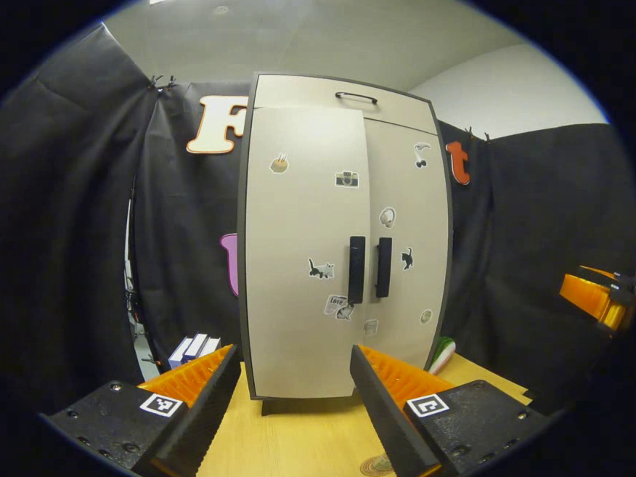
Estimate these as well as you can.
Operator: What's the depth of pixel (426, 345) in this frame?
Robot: Around 53.6 cm.
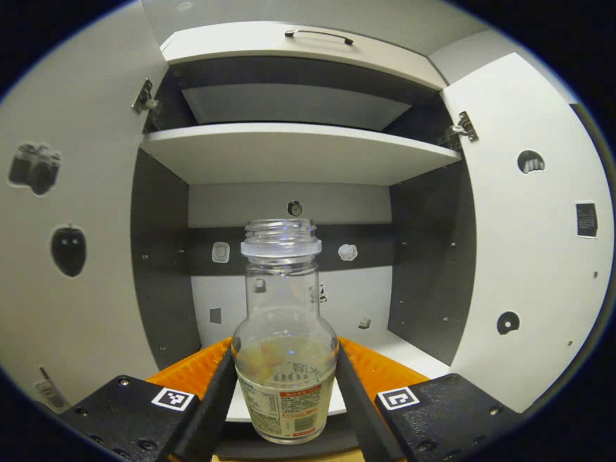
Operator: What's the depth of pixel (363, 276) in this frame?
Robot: Around 52.1 cm.
